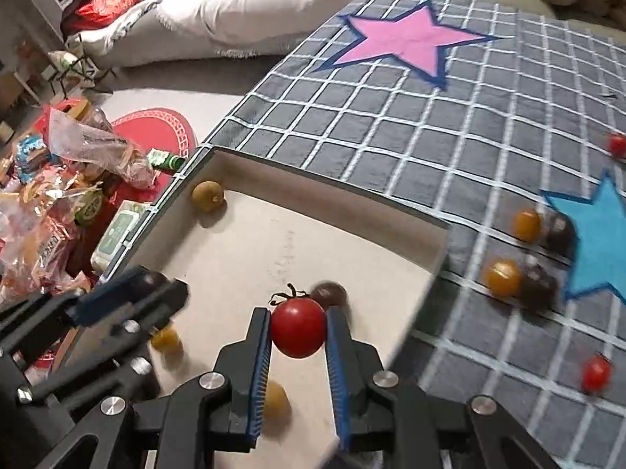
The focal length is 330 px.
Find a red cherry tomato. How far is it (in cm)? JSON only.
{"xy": [299, 325], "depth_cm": 10.6}
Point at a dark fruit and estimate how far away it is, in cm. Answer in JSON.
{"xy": [539, 286], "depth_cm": 15.5}
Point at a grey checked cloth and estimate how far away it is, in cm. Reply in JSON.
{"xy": [521, 121], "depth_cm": 23.4}
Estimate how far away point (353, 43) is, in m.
0.36
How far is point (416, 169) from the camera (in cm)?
24.3
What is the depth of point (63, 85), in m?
1.82
